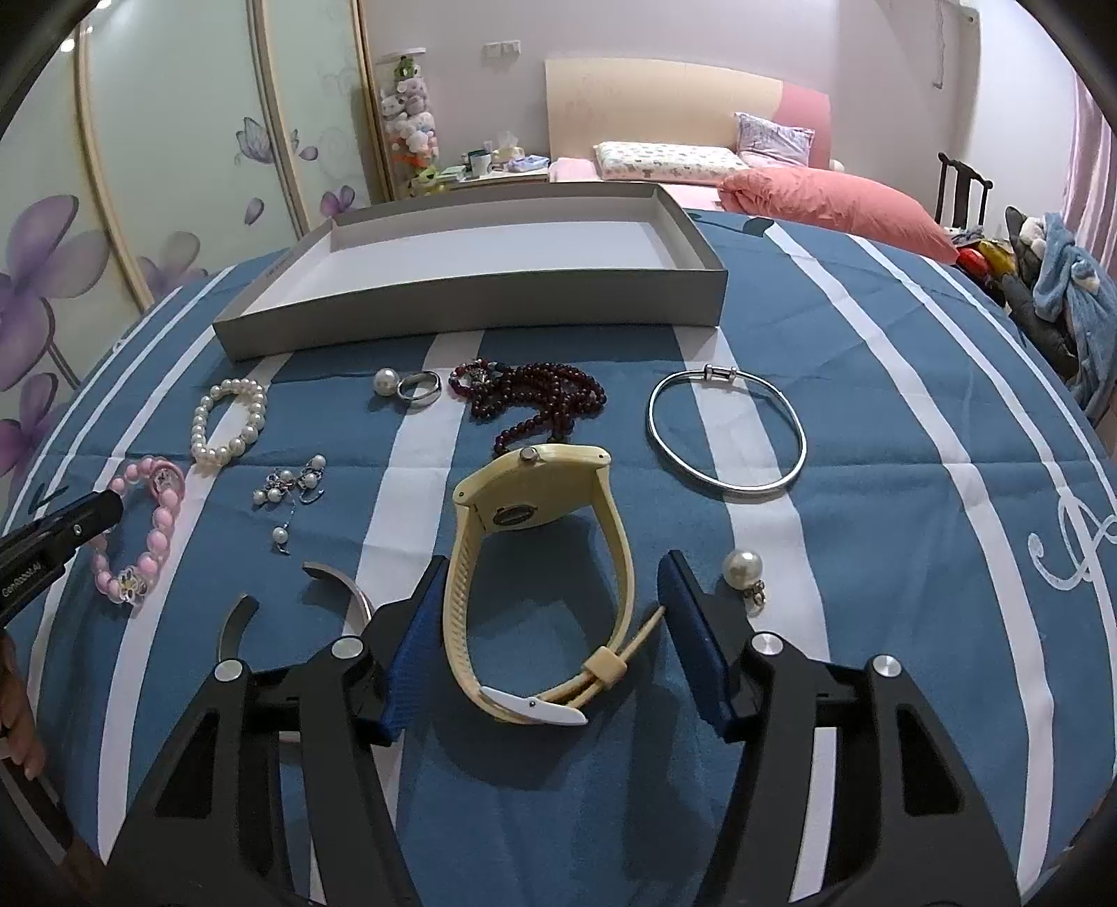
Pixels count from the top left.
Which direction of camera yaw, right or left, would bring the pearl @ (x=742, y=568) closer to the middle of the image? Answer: right
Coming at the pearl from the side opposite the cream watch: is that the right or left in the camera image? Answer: right
